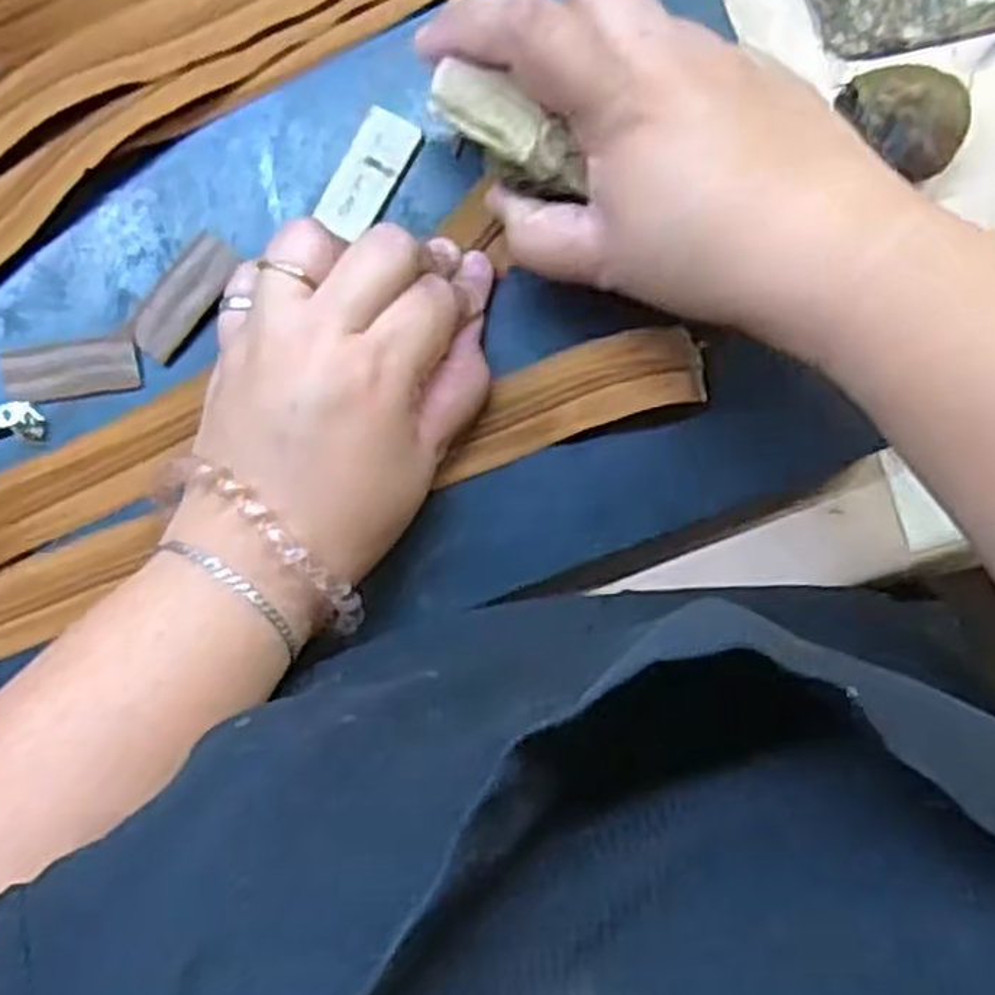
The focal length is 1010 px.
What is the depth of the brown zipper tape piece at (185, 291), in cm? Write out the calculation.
Edge pixels: (228, 243), (141, 353)
Real span ≈ 5.1 cm
Apparent span = √((228 - 141)² + (353 - 243)²) = 140 px
Distance = focal length · real span / apparent span = 1010 · 5.1 / 140 = 36.8 cm
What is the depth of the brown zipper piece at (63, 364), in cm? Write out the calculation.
Edge pixels: (1, 380), (139, 360)
Real span ≈ 5.1 cm
Apparent span = √((139 - 1)² + (380 - 360)²) = 139 px
Distance = focal length · real span / apparent span = 1010 · 5.1 / 139 = 37.1 cm
